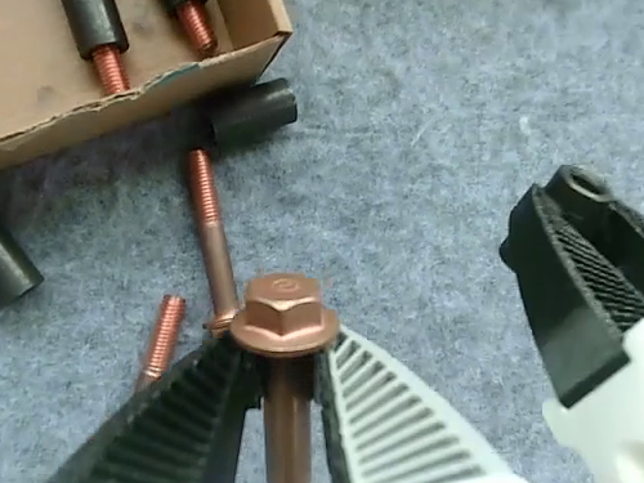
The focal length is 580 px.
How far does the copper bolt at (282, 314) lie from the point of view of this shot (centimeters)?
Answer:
11.0 cm
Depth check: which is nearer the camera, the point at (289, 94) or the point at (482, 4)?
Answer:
The point at (289, 94)
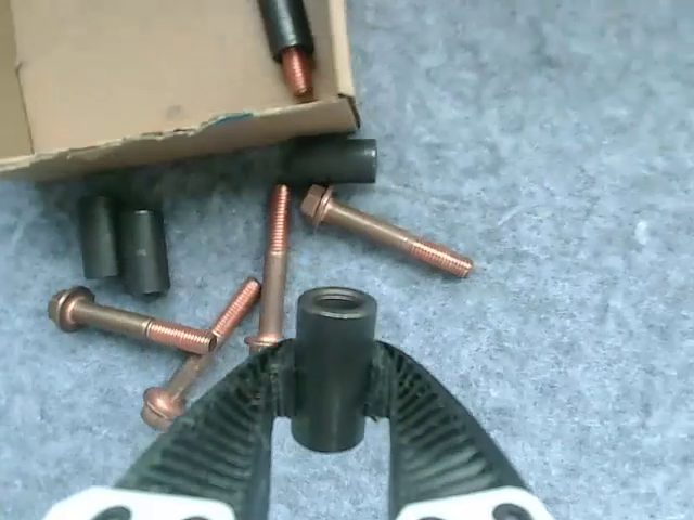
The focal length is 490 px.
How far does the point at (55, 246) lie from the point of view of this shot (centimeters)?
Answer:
22.4 cm
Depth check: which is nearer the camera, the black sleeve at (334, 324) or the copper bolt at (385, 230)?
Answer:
The black sleeve
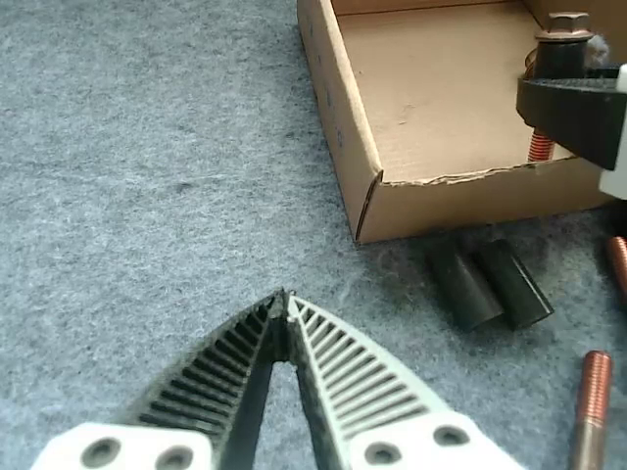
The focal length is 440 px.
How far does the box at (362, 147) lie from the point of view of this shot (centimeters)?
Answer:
15.7 cm
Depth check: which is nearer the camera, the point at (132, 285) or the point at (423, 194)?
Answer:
The point at (423, 194)
